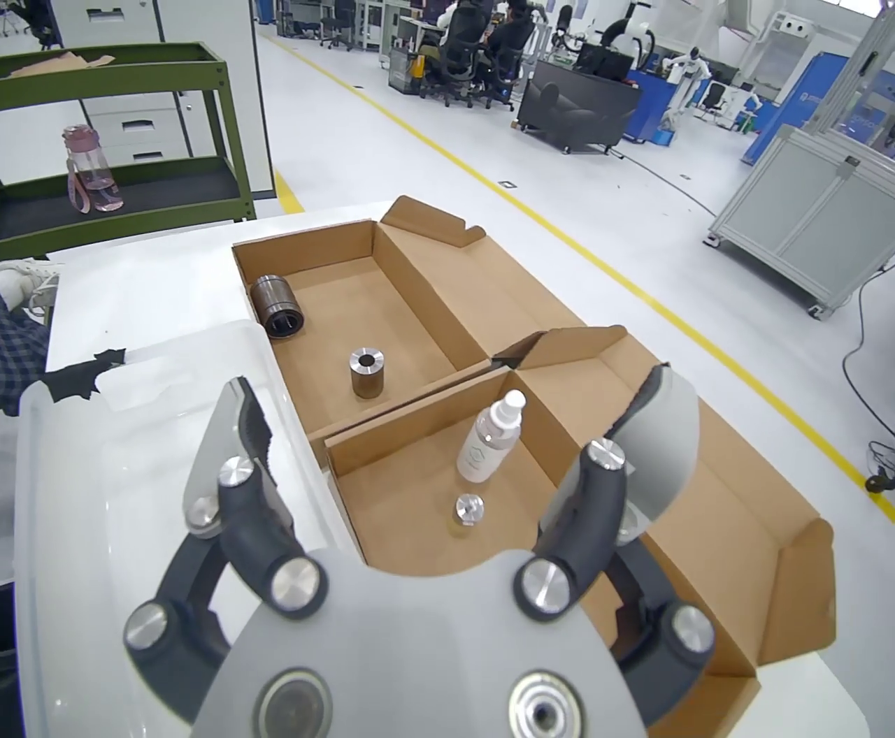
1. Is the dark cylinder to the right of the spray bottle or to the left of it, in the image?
left
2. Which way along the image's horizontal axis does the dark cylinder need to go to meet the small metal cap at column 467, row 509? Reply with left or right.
right
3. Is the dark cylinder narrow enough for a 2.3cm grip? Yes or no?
no
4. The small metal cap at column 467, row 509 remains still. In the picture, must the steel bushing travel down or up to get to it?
down
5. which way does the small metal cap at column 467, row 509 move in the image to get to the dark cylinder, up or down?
up
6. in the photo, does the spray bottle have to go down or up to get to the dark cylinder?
up
